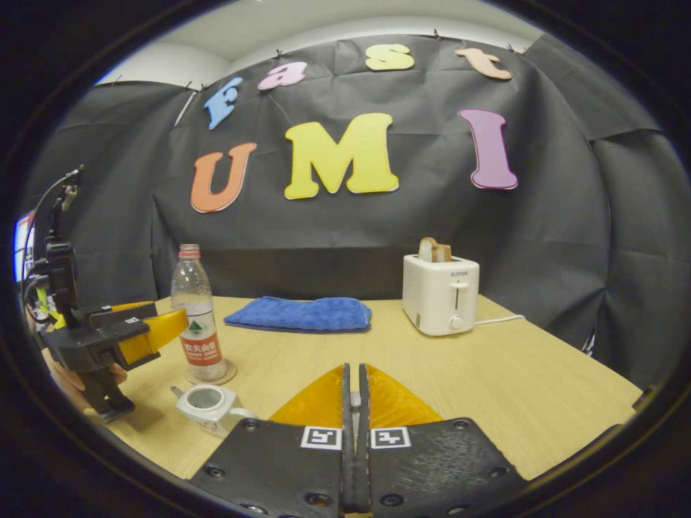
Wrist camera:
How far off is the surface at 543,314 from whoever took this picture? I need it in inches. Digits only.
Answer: 23.0
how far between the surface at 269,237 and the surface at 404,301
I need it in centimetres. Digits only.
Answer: 51.0
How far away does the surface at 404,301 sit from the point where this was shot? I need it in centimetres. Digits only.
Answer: 61.6
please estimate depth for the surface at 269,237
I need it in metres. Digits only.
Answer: 0.797
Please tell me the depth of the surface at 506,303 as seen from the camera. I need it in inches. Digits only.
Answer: 24.9
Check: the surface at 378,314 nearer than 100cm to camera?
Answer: Yes
